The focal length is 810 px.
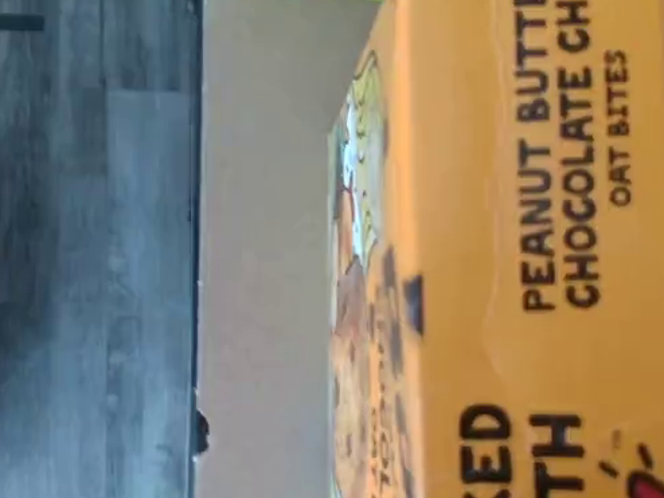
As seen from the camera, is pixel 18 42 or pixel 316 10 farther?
pixel 18 42

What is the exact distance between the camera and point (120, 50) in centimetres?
96.6

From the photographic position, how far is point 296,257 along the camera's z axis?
10.02 inches

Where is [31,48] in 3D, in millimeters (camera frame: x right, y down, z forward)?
(-348, -231, 949)

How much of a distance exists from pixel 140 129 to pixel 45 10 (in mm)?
173

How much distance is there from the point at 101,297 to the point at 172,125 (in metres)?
0.220

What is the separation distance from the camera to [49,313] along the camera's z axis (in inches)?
36.64

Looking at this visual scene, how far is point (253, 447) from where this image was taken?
249 mm

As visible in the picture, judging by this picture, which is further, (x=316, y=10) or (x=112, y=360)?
(x=112, y=360)

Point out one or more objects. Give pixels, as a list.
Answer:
- orange box [562,267]

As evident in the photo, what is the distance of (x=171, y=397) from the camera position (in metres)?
0.949

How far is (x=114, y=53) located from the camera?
96.5cm

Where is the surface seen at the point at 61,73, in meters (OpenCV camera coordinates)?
(-0.315, -0.204, 0.953)

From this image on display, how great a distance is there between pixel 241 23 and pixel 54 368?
76.0cm

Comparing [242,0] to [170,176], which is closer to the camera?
[242,0]

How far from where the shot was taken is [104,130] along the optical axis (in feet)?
3.139

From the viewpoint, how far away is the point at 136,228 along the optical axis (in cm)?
95.5

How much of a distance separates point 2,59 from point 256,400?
2.701ft
